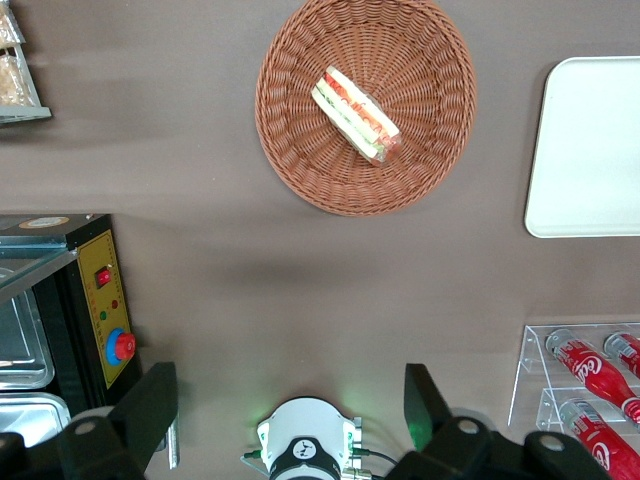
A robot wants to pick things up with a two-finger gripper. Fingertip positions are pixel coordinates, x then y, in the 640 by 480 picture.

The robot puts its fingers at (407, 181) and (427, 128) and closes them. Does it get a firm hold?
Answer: No

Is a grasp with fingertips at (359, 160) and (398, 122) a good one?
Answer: Yes

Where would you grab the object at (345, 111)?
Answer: [[339, 151], [394, 103]]

